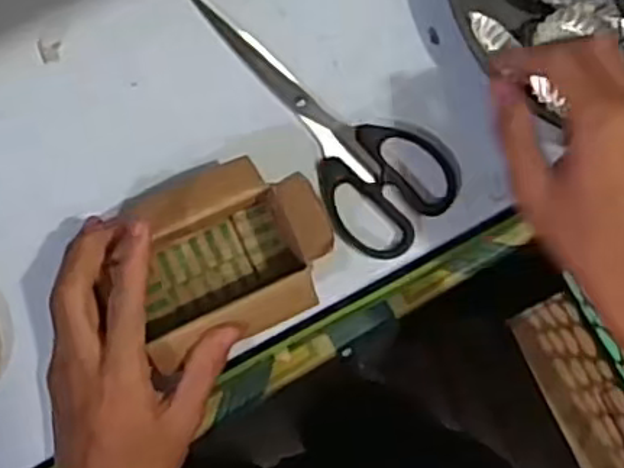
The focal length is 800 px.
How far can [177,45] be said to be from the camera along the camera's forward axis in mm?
487

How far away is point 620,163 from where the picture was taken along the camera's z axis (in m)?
0.360

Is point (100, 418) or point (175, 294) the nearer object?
point (100, 418)

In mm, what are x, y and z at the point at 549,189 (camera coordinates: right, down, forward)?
(113, -21, 381)

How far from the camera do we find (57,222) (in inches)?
18.27

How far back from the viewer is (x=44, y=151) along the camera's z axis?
18.46 inches

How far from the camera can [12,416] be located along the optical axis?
1.468 feet

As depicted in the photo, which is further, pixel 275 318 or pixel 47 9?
pixel 47 9

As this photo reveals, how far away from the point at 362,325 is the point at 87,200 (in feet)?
0.799

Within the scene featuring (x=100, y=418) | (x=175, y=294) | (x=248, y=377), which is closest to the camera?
(x=100, y=418)

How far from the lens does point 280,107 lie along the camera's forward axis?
481 millimetres

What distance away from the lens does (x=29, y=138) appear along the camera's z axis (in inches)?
18.46

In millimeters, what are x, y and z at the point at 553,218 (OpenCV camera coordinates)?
(116, -7, 382)

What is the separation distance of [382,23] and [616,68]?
16.6 cm

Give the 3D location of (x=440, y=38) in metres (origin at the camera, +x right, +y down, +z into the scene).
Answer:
(0.080, -0.119, 0.501)

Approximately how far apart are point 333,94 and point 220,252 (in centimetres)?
11.6

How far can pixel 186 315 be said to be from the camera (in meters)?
0.456

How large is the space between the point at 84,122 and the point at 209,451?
1.100m

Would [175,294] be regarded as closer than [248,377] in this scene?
Yes

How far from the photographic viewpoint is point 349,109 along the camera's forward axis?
0.484 m

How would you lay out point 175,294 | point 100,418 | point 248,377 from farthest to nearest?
1. point 248,377
2. point 175,294
3. point 100,418

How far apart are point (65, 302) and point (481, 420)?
0.602 m

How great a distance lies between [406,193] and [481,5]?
12.4cm
